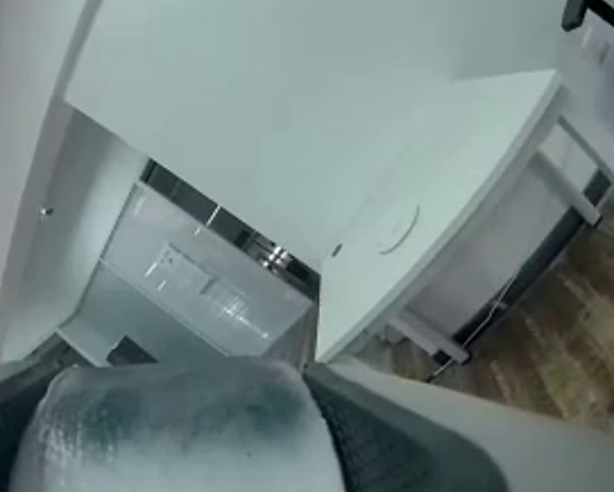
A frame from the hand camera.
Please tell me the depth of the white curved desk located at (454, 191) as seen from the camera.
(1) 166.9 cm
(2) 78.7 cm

2

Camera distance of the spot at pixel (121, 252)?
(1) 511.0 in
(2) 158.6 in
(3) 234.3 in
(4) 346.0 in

2

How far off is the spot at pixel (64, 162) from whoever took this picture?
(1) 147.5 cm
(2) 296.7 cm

2

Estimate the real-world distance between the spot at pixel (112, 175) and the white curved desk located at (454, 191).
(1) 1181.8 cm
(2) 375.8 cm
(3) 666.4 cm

2

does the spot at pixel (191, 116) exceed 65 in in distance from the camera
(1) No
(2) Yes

1

